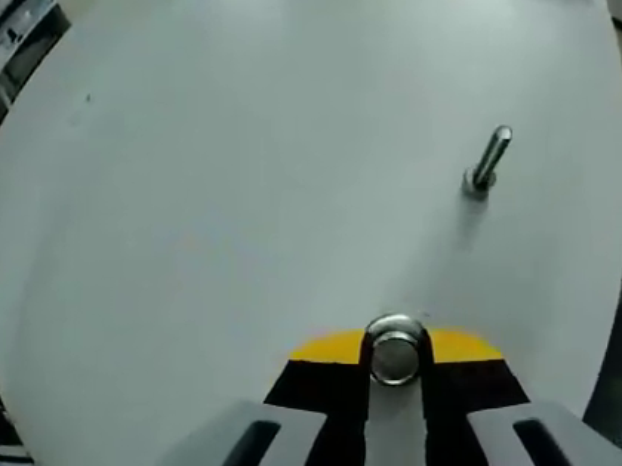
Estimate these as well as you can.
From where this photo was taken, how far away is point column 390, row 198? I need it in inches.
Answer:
7.4 in.
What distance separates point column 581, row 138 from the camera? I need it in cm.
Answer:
16.3 cm.
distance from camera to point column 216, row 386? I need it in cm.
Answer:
17.8 cm.
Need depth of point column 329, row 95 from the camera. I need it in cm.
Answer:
22.4 cm.
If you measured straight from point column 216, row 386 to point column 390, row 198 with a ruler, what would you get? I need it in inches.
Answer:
6.5 in.
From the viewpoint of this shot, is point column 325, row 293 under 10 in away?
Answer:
Yes.
